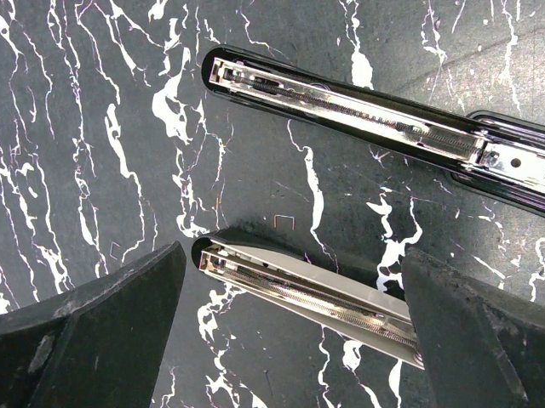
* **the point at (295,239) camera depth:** 9 inches
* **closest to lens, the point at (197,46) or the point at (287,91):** the point at (287,91)
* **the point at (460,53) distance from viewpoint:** 7 inches
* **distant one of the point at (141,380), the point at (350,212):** the point at (350,212)
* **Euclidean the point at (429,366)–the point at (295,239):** 5 inches
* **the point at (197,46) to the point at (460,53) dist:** 6 inches
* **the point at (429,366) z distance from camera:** 5 inches
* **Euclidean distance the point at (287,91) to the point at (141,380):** 5 inches
